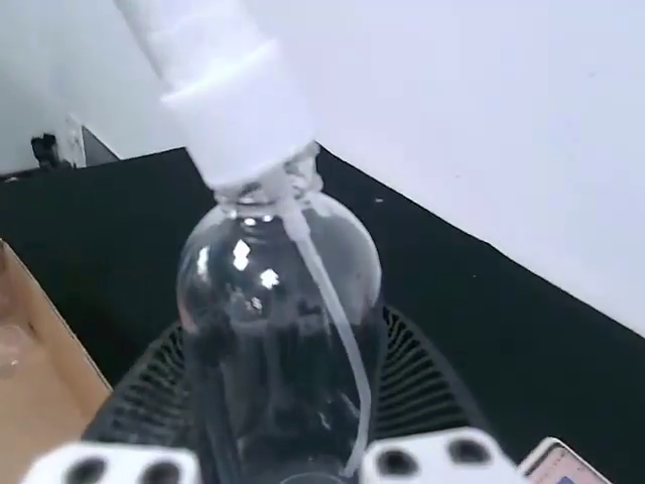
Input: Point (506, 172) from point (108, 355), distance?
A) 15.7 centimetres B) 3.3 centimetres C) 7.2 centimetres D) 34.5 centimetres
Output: D) 34.5 centimetres
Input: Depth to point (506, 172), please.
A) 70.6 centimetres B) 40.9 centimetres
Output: B) 40.9 centimetres
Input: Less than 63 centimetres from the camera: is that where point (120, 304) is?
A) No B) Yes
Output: B) Yes
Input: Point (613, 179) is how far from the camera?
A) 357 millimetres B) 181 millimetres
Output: A) 357 millimetres
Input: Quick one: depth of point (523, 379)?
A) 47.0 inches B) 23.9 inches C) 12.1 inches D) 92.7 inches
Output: C) 12.1 inches
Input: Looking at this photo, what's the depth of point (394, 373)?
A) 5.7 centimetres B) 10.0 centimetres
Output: B) 10.0 centimetres
